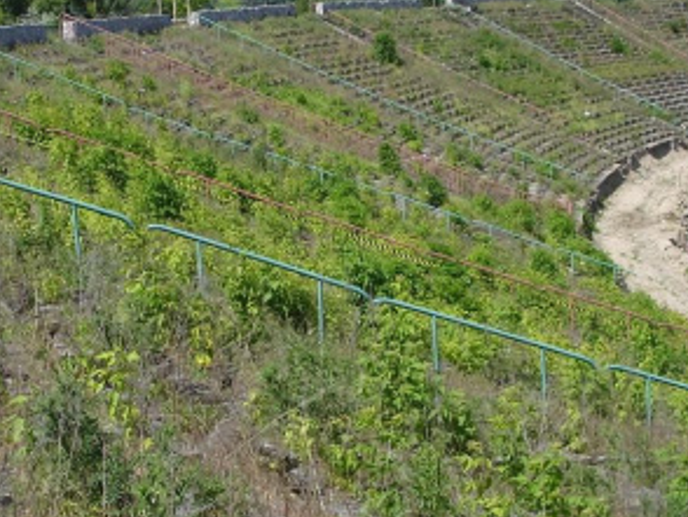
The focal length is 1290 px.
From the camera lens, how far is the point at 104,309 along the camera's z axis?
929cm

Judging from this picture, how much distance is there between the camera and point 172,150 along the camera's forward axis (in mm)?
21746

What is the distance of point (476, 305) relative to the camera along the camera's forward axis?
1770cm

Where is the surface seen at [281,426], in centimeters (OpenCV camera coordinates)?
(-44, 120, 917)

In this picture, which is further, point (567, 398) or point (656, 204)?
point (656, 204)

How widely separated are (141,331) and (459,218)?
17456 millimetres

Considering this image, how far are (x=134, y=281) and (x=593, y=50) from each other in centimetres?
4572

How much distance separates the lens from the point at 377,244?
1931 cm

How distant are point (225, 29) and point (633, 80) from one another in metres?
17.4

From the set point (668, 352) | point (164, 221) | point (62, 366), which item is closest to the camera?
point (62, 366)

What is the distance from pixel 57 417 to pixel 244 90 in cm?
2723

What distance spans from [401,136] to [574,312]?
16.4 m

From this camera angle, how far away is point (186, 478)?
6.59 metres

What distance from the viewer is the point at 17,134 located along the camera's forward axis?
59.1ft

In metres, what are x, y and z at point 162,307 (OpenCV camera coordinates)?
(-1.48, 0.40, 10.50)

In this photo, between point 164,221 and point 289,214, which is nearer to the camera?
point 164,221

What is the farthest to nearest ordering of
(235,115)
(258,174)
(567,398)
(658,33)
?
(658,33)
(235,115)
(258,174)
(567,398)

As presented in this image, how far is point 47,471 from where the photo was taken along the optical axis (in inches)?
263

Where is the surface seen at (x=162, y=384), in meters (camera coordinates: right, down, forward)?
(-1.27, 0.89, 8.99)

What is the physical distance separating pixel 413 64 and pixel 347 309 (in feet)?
109

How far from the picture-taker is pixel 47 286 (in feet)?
34.3

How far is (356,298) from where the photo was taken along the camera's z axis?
13.4 meters
